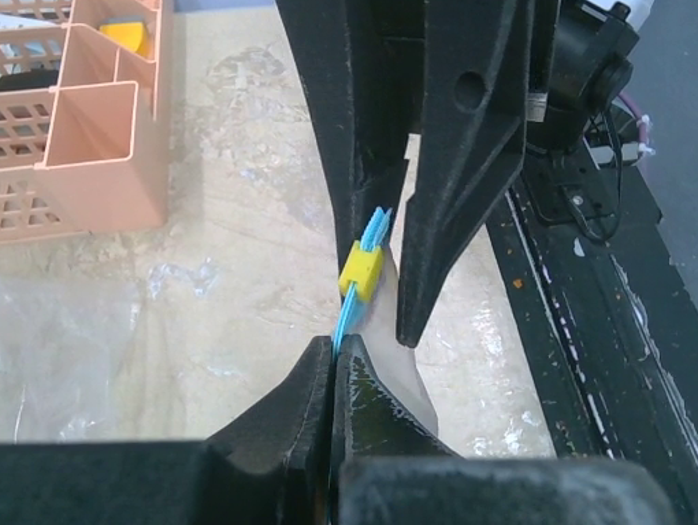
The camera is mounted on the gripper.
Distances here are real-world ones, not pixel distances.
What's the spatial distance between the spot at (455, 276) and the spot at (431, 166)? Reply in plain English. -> The distance from the spot at (455, 276) to the spot at (431, 166) is 31.5cm.
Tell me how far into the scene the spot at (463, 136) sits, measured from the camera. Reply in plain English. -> The spot at (463, 136) appears at a camera distance of 13.2cm.
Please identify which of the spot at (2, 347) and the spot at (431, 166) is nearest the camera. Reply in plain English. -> Of the spot at (431, 166) and the spot at (2, 347), the one nearer the lens is the spot at (431, 166).
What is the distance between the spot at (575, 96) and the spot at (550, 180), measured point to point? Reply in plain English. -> Taking depth into account, the spot at (575, 96) and the spot at (550, 180) are 9.5cm apart.
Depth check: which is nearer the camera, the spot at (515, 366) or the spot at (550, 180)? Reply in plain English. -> In the comparison between the spot at (515, 366) and the spot at (550, 180), the closer to the camera is the spot at (515, 366).
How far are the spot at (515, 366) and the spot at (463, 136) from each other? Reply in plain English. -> Taking depth into account, the spot at (515, 366) and the spot at (463, 136) are 31.1cm apart.
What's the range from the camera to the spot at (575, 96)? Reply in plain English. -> The estimated depth of the spot at (575, 96) from the camera is 39.8cm.
